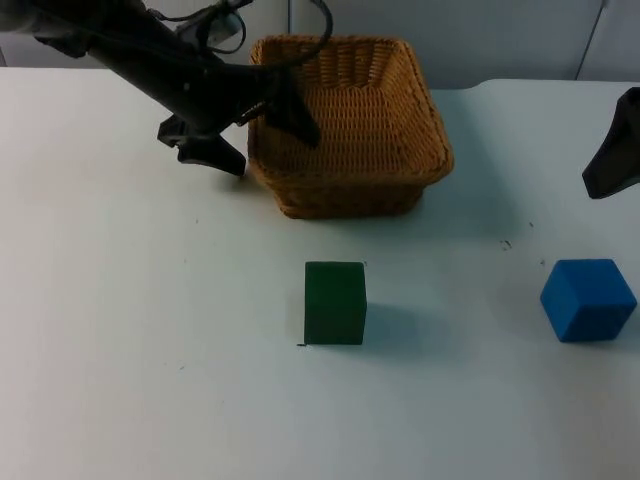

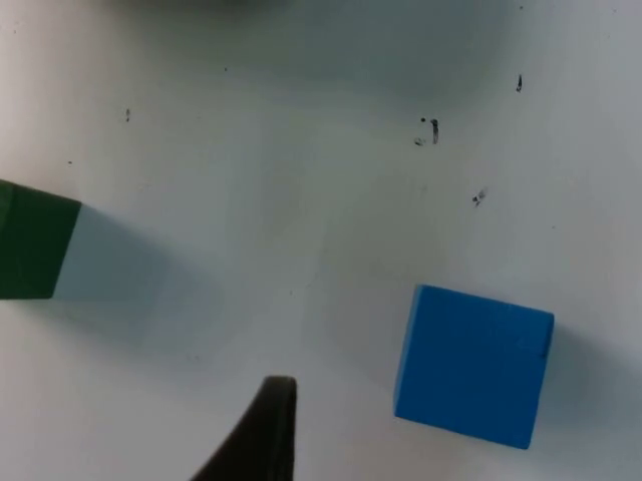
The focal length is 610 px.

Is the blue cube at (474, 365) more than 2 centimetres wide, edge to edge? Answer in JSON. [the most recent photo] {"value": true}
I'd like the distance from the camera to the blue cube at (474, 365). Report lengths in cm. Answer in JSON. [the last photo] {"value_cm": 22.4}
